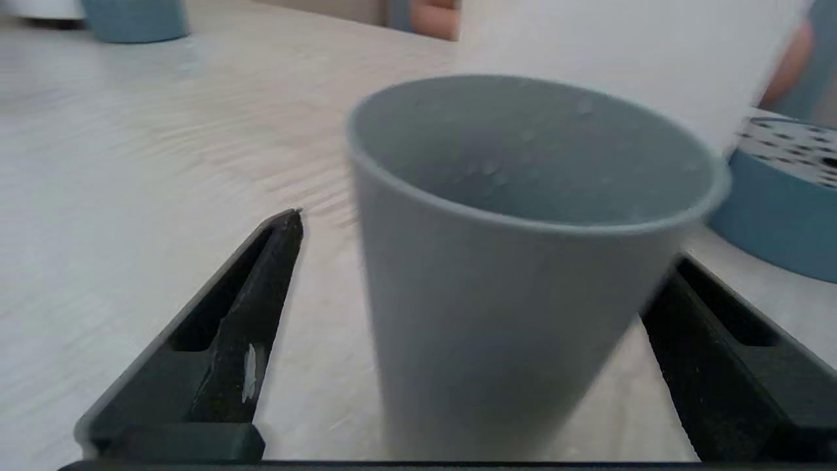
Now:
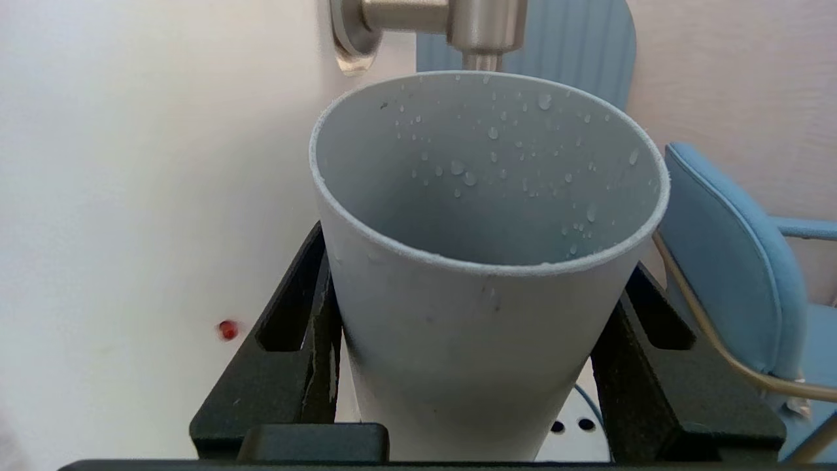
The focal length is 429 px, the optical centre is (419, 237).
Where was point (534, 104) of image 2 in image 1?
moved
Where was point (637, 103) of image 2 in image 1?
out of view
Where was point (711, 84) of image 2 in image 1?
out of view
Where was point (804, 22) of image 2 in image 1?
out of view
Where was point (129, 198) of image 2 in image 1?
out of view
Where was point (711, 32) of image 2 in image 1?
out of view
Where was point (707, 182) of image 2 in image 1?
out of view
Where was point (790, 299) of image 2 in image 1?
out of view
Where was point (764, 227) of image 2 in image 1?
out of view
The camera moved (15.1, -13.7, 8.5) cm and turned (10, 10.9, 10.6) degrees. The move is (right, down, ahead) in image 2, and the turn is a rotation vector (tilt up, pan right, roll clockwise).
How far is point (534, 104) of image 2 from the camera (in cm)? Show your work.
Match in image 1: it moved, so can't triangulate
Depth by eye: about 11.8 cm
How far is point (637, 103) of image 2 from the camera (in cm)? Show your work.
Match in image 1: out of view, so can't triangulate
Depth by eye: about 102.4 cm
